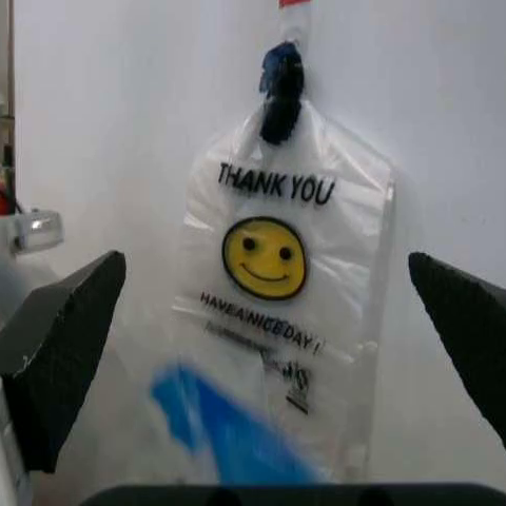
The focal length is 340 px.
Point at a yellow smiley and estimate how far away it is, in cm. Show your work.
Location: (263, 250)
Endpoints: (222, 258), (305, 258)
Apparent span = 305 − 222 = 83 px
True span ≈ 12.4 cm
Depth = focal length × true span / apparent span = 340 × 12.4 / 83 = 50.8 cm
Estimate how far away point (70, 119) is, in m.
0.769
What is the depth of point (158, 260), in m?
0.637
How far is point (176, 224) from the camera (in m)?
0.610
